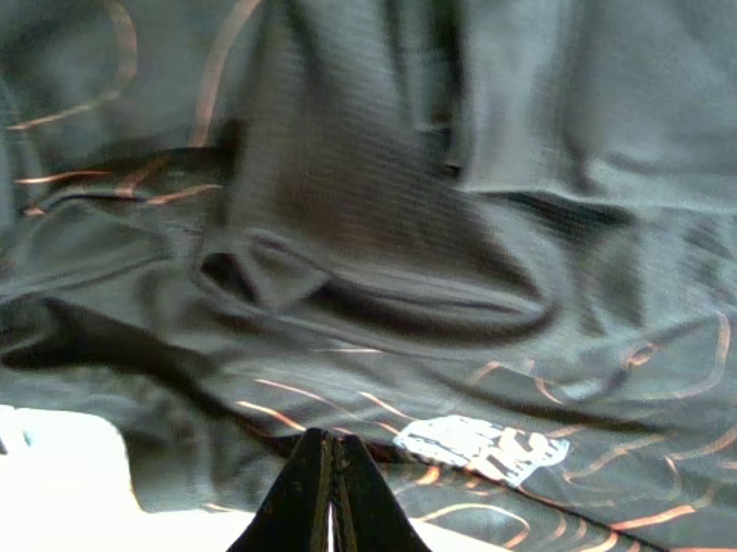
> Less than 10 inches from the camera: is that where the point at (99, 446) is?
yes
> Find the distance between the point at (14, 95) and the point at (356, 315). I need it in inches.
I get 3.9 inches.
> Answer this for the image: the point at (329, 304) closer to the camera than the point at (163, 57)?
no
> Depth reading at the point at (14, 95), in inches?
The camera is 4.4 inches from the point at (14, 95).
> Work out how far the point at (166, 63) is from the camera's viewpoint. I need it in inches.
Maybe 4.4 inches.
